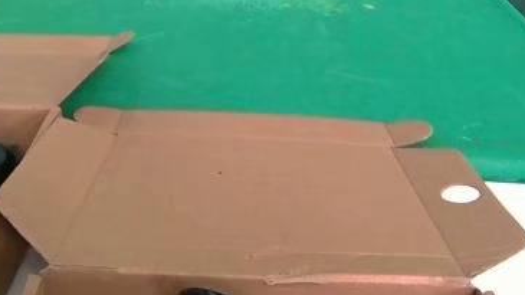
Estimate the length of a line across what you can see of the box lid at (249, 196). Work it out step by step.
Physical size ≈ 31.2 cm
Endpoints: (4, 185), (502, 208)
Size in pixels = √((502 - 4)² + (208 - 185)²) = 499 px
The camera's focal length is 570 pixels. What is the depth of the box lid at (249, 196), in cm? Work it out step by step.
Distance from the camera = focal length · physical size / size in pixels = 570 · 31.2 / 499 = 35.6 cm
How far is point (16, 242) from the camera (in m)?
0.365
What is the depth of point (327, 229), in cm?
34.6
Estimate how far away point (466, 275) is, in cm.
30.3
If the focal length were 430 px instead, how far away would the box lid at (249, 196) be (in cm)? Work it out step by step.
Distance from the camera = focal length · physical size / size in pixels = 430 · 31.2 / 499 = 26.9 cm
